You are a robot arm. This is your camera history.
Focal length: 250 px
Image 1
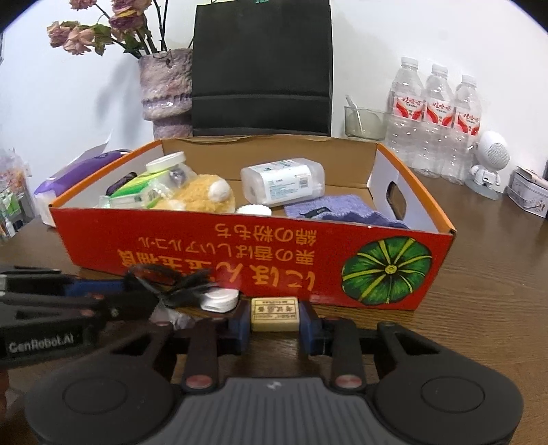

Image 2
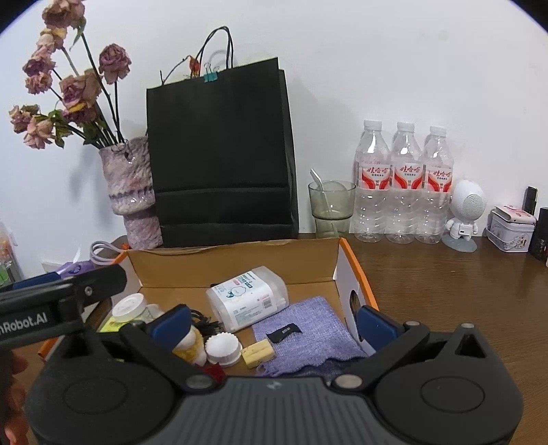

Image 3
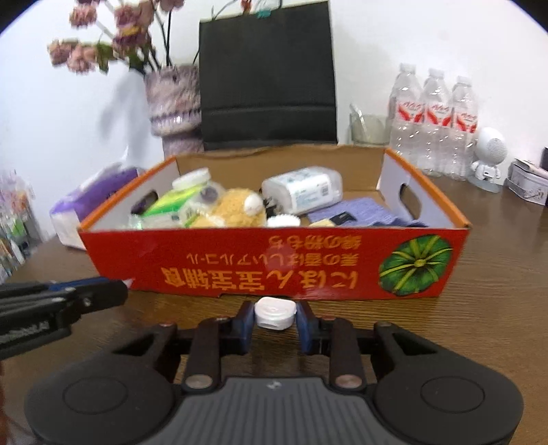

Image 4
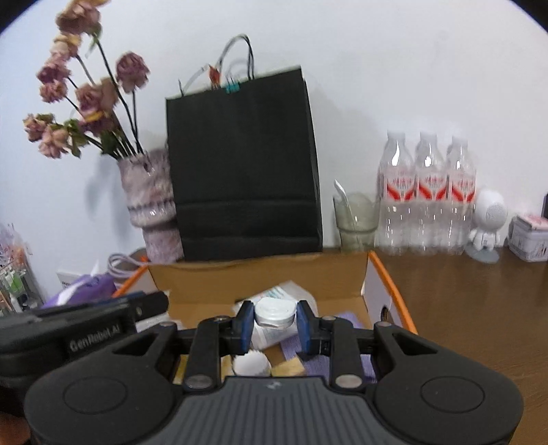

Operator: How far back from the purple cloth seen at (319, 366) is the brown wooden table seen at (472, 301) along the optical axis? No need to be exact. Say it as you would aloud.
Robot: five centimetres
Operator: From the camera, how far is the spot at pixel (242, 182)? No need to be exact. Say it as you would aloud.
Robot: thirty-nine centimetres
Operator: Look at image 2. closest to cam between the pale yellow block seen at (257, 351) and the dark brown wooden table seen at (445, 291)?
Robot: the pale yellow block
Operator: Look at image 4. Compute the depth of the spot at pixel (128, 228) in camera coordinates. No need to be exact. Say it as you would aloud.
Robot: sixty-five centimetres
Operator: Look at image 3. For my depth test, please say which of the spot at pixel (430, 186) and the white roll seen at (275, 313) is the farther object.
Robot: the spot at pixel (430, 186)
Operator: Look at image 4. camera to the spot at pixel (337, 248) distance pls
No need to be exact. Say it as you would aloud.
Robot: fifty centimetres
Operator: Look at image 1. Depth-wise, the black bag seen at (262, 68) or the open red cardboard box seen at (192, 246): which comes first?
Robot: the open red cardboard box
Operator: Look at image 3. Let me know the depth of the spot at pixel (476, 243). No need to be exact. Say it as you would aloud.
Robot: twenty-four centimetres
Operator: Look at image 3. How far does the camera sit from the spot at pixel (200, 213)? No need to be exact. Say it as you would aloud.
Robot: twenty-one centimetres
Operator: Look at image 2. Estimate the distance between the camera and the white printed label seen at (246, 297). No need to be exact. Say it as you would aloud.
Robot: twenty-seven centimetres
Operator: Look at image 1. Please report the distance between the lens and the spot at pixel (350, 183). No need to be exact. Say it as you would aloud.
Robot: thirty-four centimetres
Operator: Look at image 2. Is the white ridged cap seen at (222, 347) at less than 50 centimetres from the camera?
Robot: yes
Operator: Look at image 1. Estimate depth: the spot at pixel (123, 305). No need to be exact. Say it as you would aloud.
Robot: thirteen centimetres
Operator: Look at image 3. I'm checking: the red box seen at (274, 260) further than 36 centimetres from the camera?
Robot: no
